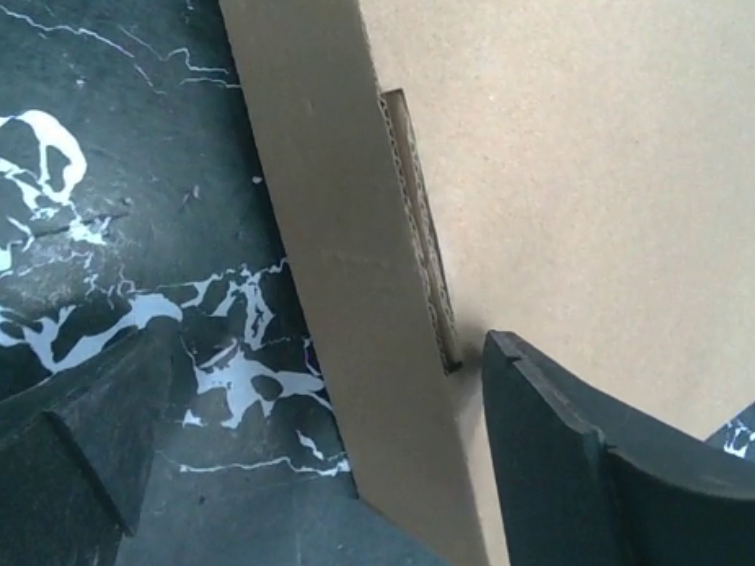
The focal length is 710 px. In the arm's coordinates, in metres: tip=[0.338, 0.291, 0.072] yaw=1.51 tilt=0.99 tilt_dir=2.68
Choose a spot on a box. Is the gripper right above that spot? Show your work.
Box: at (599, 67)
Spot straight below the gripper: (229, 326)
Offset right in the image: about 0.058 m
Offset up in the image: about 0.062 m
Image right, in the arm's axes = (cos(yaw), sin(yaw)) = (cos(1.51), sin(1.51)) = (0.061, 0.998)
Image up, in the arm's axes = (-sin(yaw), cos(yaw)) = (-0.998, 0.061)
Move = offset right * image right + offset up * image up = 0.058 * (0.061, 0.998) + 0.062 * (-0.998, 0.061) = (-0.058, 0.062) m
New position = tip + move = (0.338, 0.291) + (-0.058, 0.062) = (0.280, 0.353) m
Distance to move = sqrt((-0.058)^2 + 0.062^2) = 0.085 m
Lined up (within 0.02 m)? 0.085 >= 0.02, so no
